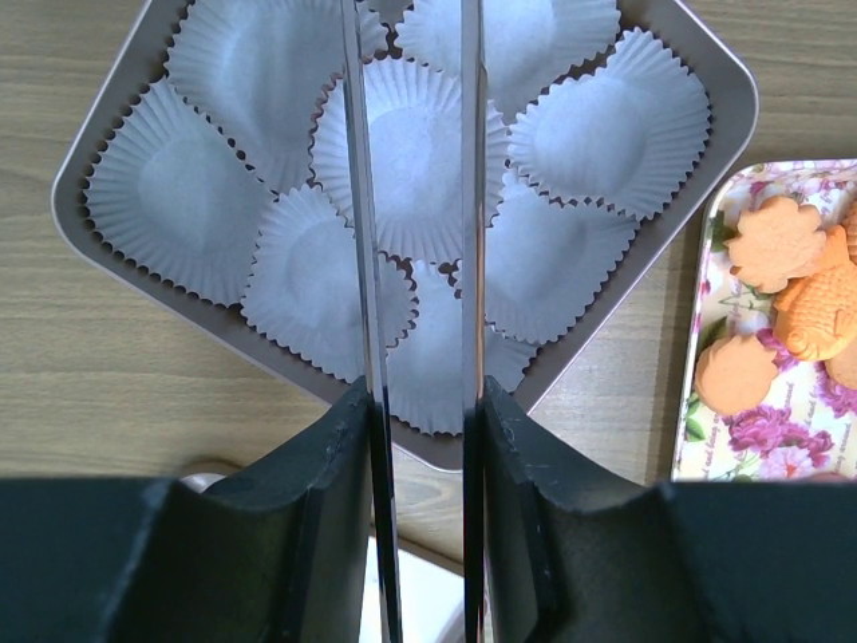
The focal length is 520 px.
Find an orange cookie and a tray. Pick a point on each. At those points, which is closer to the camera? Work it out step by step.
Orange cookie: at (737, 369), depth ≈ 25.1 cm
Tray: at (730, 86), depth ≈ 18.7 cm
Compare the depths: 18.7 < 25.1
Closer: tray
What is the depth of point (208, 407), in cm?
25.6
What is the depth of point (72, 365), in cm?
24.3
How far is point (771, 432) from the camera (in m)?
0.281
